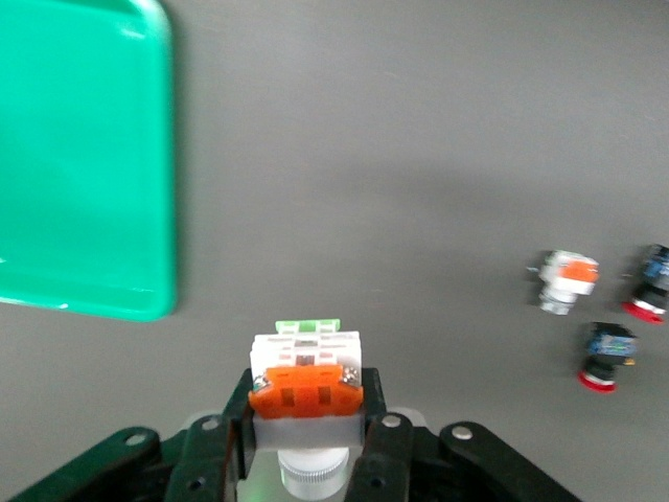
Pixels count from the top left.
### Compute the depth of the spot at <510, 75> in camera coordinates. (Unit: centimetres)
36.2 centimeters.

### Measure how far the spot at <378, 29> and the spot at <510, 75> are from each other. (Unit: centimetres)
12.5 centimeters.

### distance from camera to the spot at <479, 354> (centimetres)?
48.3 centimeters.

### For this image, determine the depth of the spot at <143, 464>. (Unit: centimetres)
10.5 centimeters.

